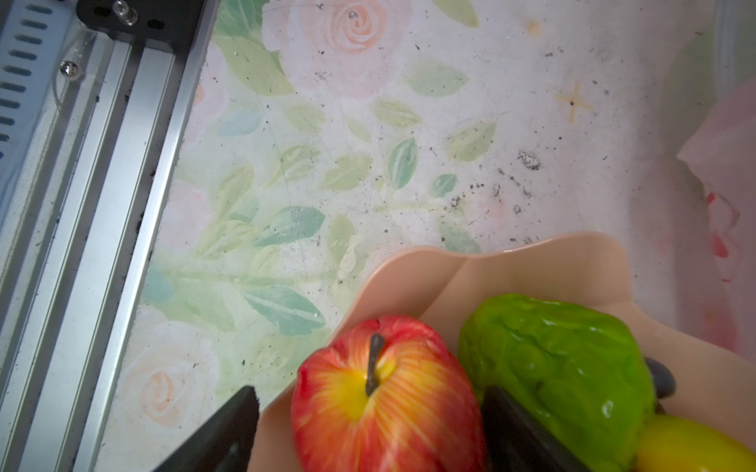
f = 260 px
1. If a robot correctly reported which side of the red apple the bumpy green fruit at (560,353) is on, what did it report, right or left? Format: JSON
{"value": "right"}
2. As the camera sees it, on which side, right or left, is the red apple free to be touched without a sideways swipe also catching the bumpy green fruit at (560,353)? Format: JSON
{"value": "left"}
